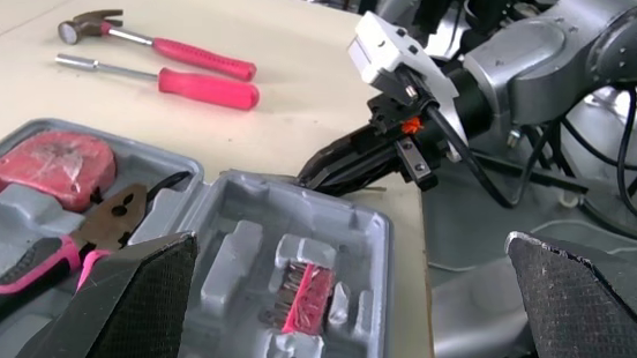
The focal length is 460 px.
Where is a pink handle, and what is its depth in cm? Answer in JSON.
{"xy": [244, 71], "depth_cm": 42.7}
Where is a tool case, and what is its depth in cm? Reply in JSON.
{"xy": [259, 226], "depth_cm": 25.9}
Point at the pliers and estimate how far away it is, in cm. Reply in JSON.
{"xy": [112, 221], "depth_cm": 23.8}
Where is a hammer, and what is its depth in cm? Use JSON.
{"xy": [95, 22], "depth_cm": 43.6}
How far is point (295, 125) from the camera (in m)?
0.401
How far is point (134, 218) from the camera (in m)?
0.243
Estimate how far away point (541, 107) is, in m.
0.294
